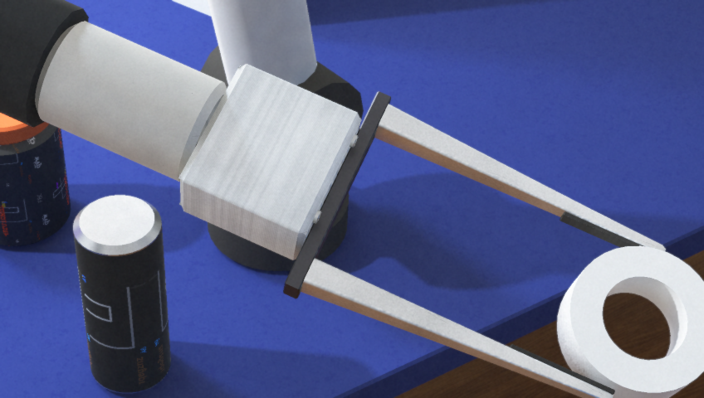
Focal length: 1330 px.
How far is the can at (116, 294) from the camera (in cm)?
81.4
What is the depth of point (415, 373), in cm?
91.5
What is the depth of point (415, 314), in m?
0.481
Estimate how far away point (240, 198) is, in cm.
48.0
